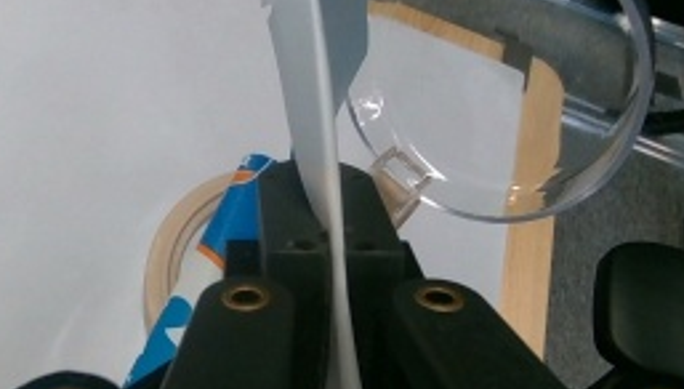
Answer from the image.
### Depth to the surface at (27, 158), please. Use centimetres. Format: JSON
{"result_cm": 26.1}

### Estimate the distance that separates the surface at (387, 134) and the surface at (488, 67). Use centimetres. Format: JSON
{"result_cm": 22.6}

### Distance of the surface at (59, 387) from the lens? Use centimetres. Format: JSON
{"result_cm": 5.9}

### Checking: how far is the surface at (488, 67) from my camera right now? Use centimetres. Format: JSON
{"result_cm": 38.4}

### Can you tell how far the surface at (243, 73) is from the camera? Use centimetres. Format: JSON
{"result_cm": 32.6}

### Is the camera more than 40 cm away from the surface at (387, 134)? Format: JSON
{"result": false}

